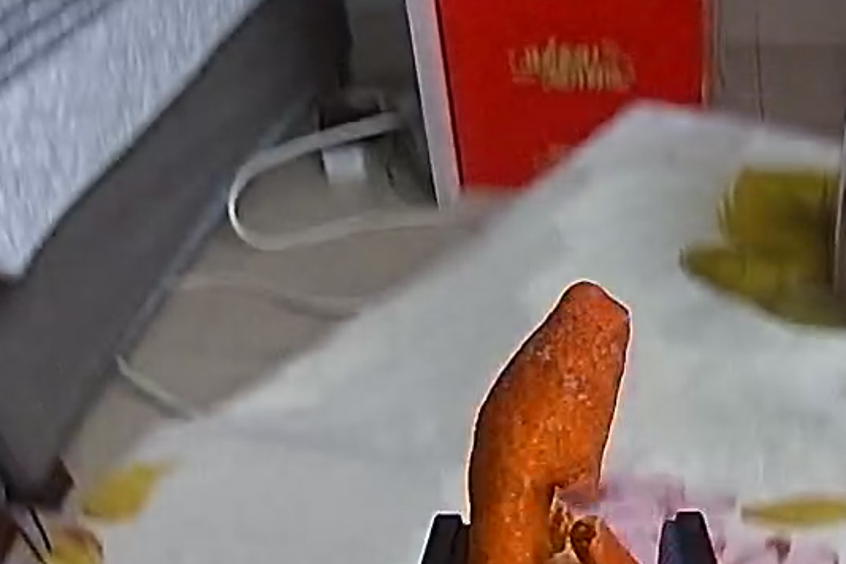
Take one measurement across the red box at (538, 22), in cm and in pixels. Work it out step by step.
True size ~ 26.9 cm
Endpoints: (438, 22), (715, 22)
Apparent size = 715 - 438 = 277 px
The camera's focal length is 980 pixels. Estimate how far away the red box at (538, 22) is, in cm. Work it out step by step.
Depth = focal length * true size / apparent size = 980 * 26.9 / 277 = 95.2 cm
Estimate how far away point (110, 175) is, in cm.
75.9
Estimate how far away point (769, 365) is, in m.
0.415
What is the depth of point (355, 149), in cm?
110.4
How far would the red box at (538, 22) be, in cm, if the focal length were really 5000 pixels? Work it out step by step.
Depth = focal length * true size / apparent size = 5000 * 26.9 / 277 = 485.6 cm
